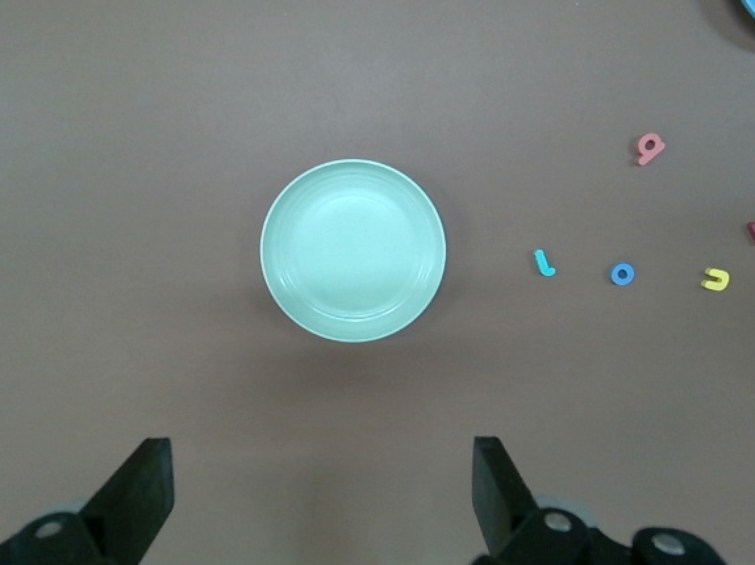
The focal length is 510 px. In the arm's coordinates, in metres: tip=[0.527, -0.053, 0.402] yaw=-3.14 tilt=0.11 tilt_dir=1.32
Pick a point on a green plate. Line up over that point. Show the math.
Green plate: pixel (354, 239)
Spot straight below the gripper: (357, 240)
Error right in the image ≈ -0.003 m
Error up in the image ≈ 0.001 m
Image right, in the arm's axes = (cos(yaw), sin(yaw)) = (cos(-3.14), sin(-3.14)) = (-1.000, -0.002)
Image up, in the arm's axes = (-sin(yaw), cos(yaw)) = (0.002, -1.000)
Move = error right × image right + error up × image up = -0.003 × (-1.000, -0.002) + 0.001 × (0.002, -1.000) = (0.003, -0.001) m
New position = tip + move = (0.527, -0.053) + (0.003, -0.001) = (0.530, -0.054) m
Distance to move = √(0.003² + (-0.001)²) = 0.003 m
Lined up to begin with (within 0.02 m)? 0.003 < 0.02, so yes
